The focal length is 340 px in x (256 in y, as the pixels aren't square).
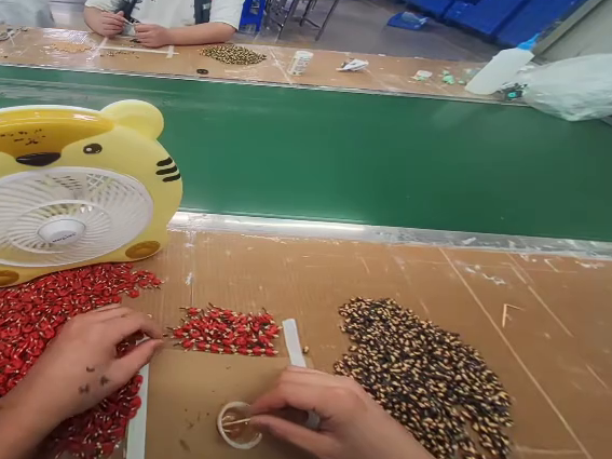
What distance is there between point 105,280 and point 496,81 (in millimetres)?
1353

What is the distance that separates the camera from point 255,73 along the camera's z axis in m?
0.947

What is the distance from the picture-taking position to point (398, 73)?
1219 mm

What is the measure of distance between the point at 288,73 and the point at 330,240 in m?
0.755

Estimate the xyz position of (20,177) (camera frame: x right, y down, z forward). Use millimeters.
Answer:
(-205, -45, 196)

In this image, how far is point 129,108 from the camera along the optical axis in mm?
213

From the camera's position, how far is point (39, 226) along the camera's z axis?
0.246 m

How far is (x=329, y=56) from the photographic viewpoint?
1126 mm

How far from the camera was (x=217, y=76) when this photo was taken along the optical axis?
0.898 meters

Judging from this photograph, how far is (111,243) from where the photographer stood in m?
0.331

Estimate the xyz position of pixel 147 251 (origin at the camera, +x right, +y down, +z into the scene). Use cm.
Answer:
(-18.4, 4.3, 39.1)

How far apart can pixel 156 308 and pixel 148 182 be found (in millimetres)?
216

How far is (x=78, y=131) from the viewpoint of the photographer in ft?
0.631

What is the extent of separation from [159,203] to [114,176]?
0.248ft

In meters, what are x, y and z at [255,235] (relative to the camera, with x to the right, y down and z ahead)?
(-0.071, 0.014, 0.523)

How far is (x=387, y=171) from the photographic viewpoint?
1502 mm
